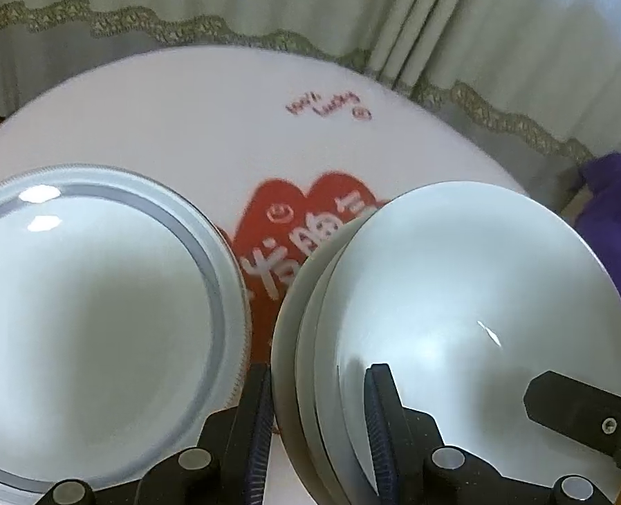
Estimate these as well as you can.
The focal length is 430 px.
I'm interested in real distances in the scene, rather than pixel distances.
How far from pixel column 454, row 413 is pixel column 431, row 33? About 79.4 centimeters
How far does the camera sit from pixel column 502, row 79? About 88.4 centimeters
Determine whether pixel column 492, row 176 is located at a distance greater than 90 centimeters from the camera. No
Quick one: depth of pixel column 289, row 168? About 33.1 centimeters
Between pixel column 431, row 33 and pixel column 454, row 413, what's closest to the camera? Pixel column 454, row 413
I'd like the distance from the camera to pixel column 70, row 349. About 19.4 centimeters
